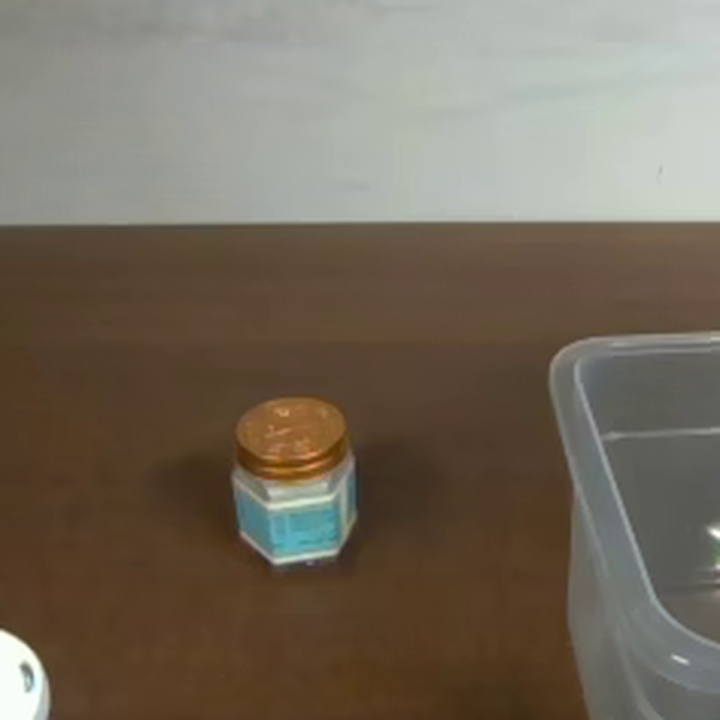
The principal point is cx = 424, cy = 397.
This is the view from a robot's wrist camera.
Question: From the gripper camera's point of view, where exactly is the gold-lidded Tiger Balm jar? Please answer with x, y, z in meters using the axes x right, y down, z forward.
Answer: (-0.044, 0.030, 0.340)

